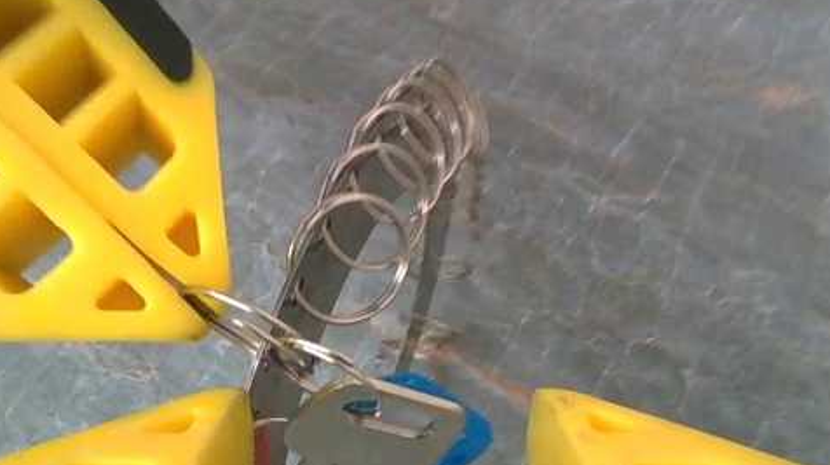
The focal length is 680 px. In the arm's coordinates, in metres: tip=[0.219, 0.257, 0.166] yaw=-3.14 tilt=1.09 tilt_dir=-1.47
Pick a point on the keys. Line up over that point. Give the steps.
Keys: at (347, 424)
Where the gripper would land: (410, 448)
Gap right in the picture ~ -0.009 m
Gap up in the picture ~ 0.003 m
Picture right, in the arm's axes = (cos(yaw), sin(yaw)) = (cos(-3.14), sin(-3.14)) = (-1.000, -0.002)
Picture up, in the arm's axes = (-sin(yaw), cos(yaw)) = (0.002, -1.000)
Move = gap right * picture right + gap up * picture up = -0.009 * (-1.000, -0.002) + 0.003 * (0.002, -1.000) = (0.009, -0.003) m
New position = tip + move = (0.219, 0.257) + (0.009, -0.003) = (0.228, 0.254) m
Distance to move = sqrt(0.009**2 + (-0.003)**2) = 0.009 m
Lined up already (within 0.02 m)? 0.009 < 0.02, so yes
